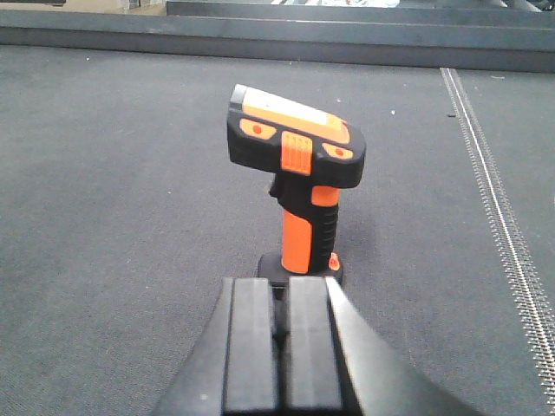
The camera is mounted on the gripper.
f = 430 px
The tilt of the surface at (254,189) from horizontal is 0 deg.
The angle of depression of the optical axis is 38 deg.
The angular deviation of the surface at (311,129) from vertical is 61 deg.
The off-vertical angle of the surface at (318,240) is 3 deg.
